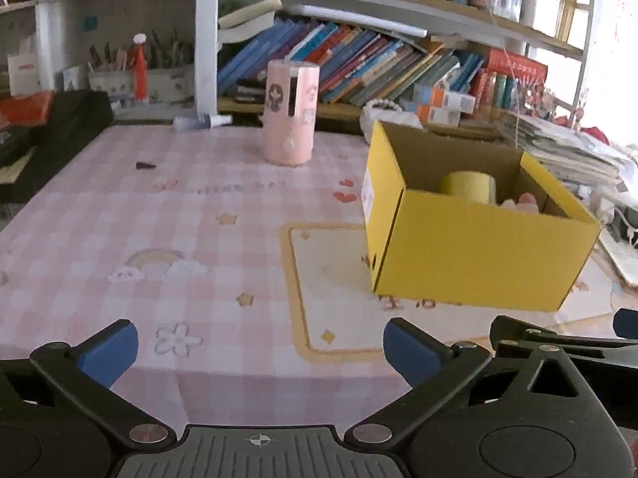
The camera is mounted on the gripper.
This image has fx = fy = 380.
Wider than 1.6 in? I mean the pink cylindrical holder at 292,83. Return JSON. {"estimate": true}
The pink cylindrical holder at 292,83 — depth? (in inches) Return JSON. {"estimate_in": 21.5}
